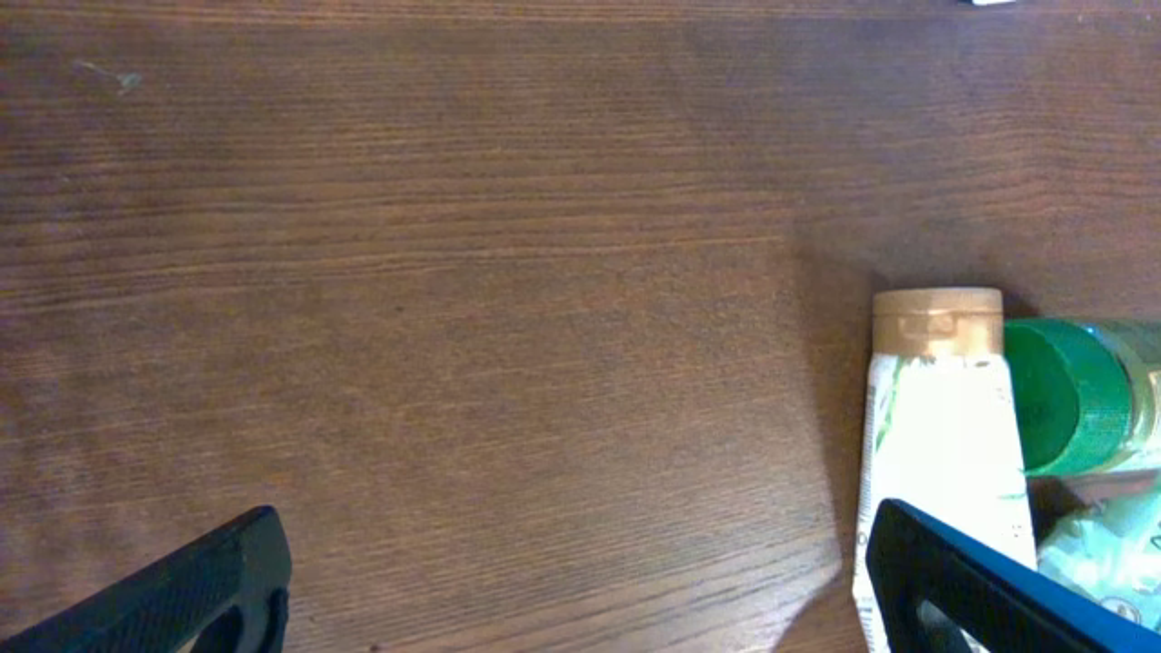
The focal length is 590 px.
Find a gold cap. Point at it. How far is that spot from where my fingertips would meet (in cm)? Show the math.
Where the fingertips would meet: pixel (575, 536), depth ≈ 9.5 cm
Gold cap: pixel (933, 320), depth ≈ 23.6 cm
Forward = object depth - fingertip depth = 23.6 - 9.5 = 14.1 cm
Right of the fingertips ≈ 14.3 cm
Down from the fingertips ≈ -3.7 cm
Straight-line distance = √(forward² + right² + down²) = √(14.1² + 14.3² + (-3.7)²) = 20.4 cm
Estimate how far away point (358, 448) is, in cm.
23.0
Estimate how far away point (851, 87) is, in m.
0.290
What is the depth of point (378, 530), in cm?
22.9
